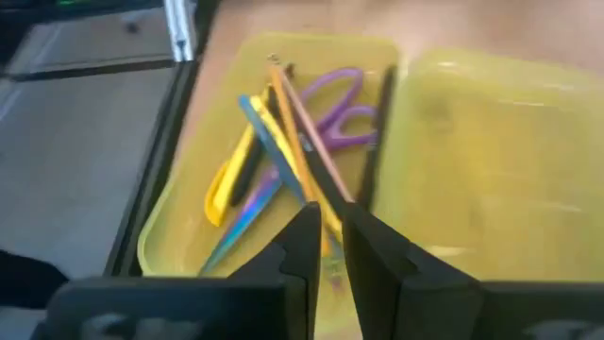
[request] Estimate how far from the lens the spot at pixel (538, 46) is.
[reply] 253 mm
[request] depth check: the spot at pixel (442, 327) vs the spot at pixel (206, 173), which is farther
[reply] the spot at pixel (206, 173)
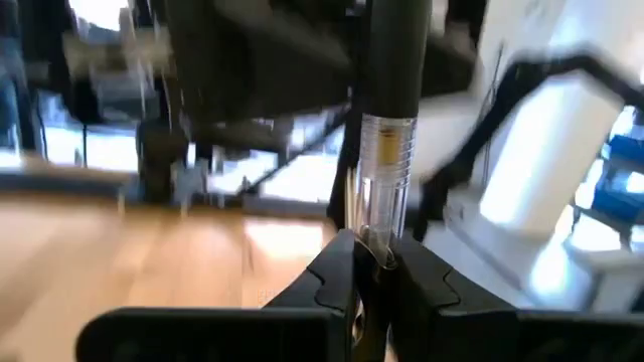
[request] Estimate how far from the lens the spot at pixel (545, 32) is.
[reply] 3146 mm
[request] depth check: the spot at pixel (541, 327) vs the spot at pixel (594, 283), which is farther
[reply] the spot at pixel (594, 283)
